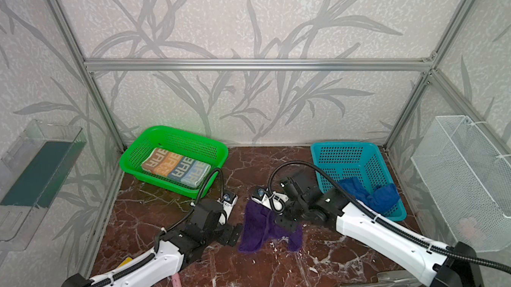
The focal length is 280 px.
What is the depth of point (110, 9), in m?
0.846
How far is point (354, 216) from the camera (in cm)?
53.5
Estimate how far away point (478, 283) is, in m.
0.459
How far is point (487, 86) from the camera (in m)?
0.787
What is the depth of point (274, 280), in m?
0.869
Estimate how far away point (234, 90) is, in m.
1.076
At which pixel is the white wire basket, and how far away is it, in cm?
(487, 195), 63.4 cm
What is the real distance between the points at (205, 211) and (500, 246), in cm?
74.4
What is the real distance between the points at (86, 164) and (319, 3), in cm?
95.3
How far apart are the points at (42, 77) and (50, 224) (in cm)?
42.7
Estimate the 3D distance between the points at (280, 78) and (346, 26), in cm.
26.8
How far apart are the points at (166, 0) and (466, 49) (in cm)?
91.9
